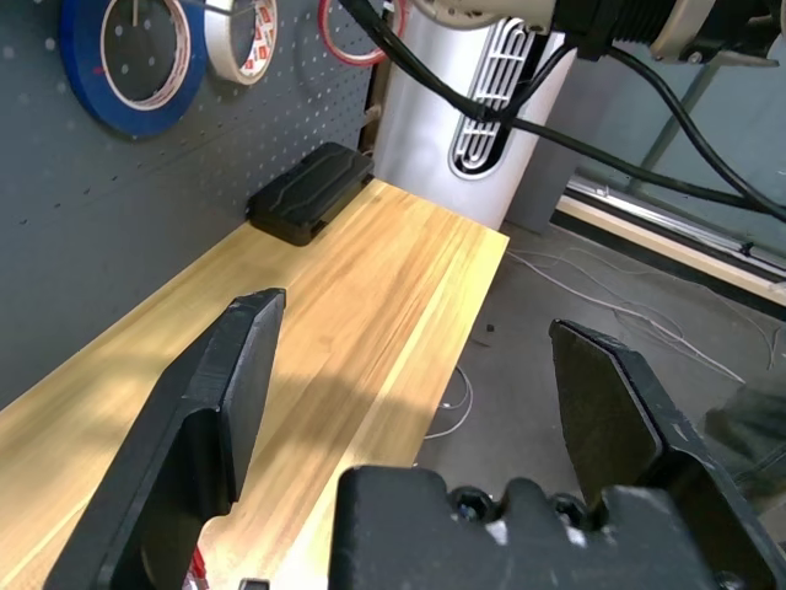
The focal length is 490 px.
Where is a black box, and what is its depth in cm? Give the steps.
Location: (306, 196)
Edges: (288, 169), (334, 215)
Apparent size = sqrt((334 - 288)^2 + (215 - 169)^2) = 65 px
Real size: about 8.2 cm
Depth = focal length * real size / apparent size = 490 * 8.2 / 65 = 61.8 cm
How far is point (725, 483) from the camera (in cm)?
7.5
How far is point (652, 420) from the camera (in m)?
0.085
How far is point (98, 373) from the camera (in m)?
0.403
